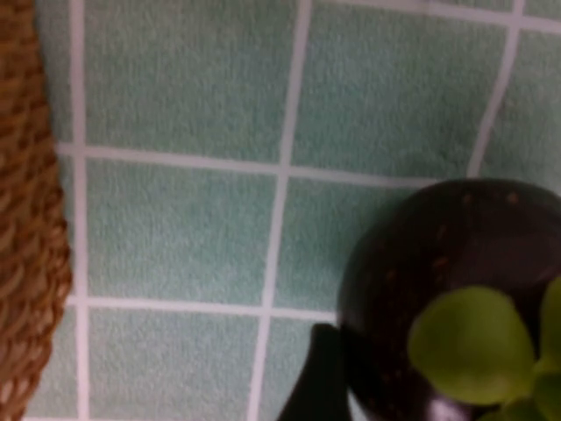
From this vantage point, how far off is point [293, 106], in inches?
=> 4.9 inches
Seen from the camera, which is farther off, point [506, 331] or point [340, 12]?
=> Point [340, 12]
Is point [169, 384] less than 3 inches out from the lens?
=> Nope
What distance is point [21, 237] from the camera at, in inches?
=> 4.0 inches
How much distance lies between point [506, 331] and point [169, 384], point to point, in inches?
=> 3.8 inches
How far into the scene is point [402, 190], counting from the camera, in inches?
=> 5.3 inches
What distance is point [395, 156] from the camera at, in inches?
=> 5.2 inches
